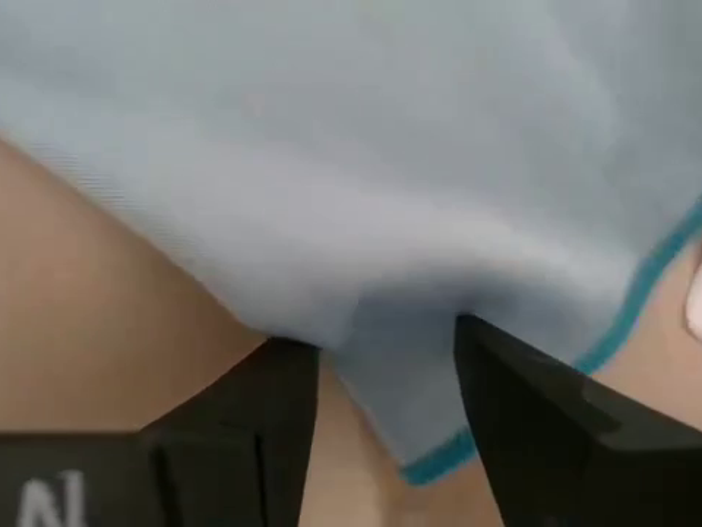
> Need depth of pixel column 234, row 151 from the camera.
about 10 centimetres
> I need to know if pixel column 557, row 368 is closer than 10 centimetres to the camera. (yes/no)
yes
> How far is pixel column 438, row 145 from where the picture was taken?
about 12 centimetres
